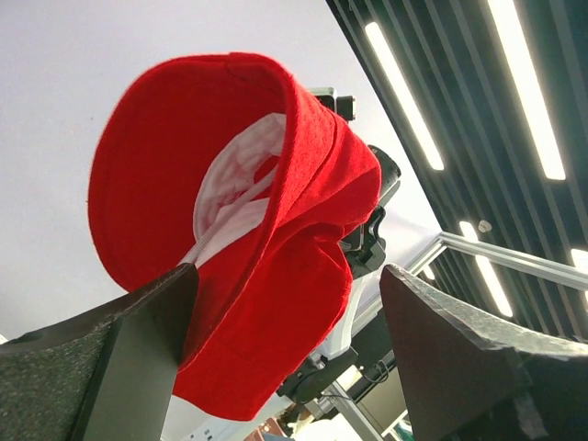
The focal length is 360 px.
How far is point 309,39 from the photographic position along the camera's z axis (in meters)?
0.783

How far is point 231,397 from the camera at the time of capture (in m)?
0.242

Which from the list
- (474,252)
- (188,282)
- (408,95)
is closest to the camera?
(188,282)

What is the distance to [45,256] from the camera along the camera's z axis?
701mm

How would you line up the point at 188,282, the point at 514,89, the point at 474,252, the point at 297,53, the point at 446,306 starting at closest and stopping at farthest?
the point at 446,306
the point at 188,282
the point at 297,53
the point at 474,252
the point at 514,89

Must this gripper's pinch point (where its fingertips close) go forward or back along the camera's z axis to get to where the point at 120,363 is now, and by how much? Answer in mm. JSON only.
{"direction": "back", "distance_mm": 65}

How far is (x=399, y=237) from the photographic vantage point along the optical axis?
98.3 centimetres

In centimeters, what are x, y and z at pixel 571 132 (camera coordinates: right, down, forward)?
(129.6, -44.0, 165.8)

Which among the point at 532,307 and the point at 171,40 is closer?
the point at 171,40

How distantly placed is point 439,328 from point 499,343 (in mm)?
21

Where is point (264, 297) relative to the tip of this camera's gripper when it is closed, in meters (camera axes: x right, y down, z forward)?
(-0.017, 0.028, 0.087)

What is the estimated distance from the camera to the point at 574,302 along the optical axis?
246.6cm

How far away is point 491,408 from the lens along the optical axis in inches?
2.61

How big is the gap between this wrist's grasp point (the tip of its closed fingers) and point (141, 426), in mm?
75

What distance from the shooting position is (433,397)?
0.309 feet

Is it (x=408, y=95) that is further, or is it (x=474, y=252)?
(x=408, y=95)

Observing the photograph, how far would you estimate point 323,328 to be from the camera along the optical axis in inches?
9.73

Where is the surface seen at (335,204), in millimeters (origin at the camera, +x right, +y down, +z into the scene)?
(22, -12, 198)

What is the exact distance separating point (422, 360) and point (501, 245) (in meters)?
2.958

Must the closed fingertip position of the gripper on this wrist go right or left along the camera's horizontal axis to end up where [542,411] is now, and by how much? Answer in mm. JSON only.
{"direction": "right", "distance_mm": 43}

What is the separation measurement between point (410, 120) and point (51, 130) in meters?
2.304

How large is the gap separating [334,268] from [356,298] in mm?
298

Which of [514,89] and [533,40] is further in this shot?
[514,89]

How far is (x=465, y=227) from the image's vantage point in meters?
2.856

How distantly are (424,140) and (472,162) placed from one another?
0.391 metres

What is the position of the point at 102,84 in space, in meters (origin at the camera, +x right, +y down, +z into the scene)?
(-0.372, -0.273, 0.677)

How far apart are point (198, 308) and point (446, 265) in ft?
12.444
